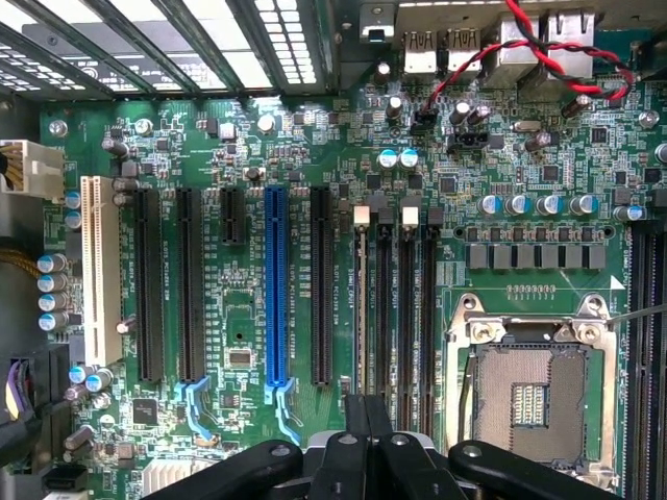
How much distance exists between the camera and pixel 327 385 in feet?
0.632

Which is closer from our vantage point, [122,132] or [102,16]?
[102,16]

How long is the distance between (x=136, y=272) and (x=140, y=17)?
4.27 inches

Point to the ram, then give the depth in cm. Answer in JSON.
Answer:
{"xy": [362, 313], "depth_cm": 18.5}

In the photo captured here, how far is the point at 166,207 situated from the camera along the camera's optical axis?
194 mm

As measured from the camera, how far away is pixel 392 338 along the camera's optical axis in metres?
0.189

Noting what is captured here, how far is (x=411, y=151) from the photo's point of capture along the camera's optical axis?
179 mm

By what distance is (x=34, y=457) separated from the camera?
0.177 metres

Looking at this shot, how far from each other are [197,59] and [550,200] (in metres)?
0.156

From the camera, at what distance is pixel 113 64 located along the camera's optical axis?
0.156 m

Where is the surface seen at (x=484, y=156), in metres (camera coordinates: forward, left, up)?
(0.185, -0.069, 0.045)

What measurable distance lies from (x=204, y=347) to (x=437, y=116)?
14.8cm

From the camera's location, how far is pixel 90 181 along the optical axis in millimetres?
180

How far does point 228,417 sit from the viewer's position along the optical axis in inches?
7.74

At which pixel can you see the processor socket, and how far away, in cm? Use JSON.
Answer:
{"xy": [532, 401], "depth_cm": 18.8}

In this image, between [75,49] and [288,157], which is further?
[288,157]

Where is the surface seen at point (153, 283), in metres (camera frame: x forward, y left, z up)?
(0.191, 0.084, -0.014)

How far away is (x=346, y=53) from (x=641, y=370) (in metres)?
0.192

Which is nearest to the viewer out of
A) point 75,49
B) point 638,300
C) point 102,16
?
point 102,16
